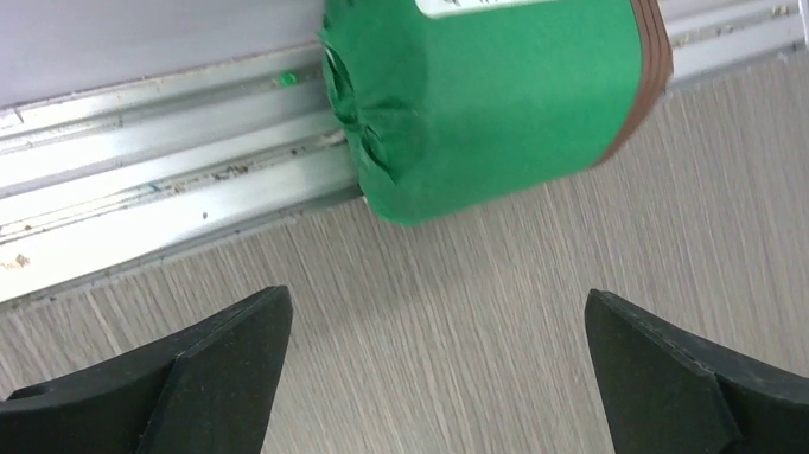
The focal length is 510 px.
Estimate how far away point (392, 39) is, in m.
0.17
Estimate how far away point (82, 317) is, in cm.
20.6
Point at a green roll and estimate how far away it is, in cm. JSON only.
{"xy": [496, 85], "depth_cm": 17.4}
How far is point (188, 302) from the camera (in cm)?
22.2
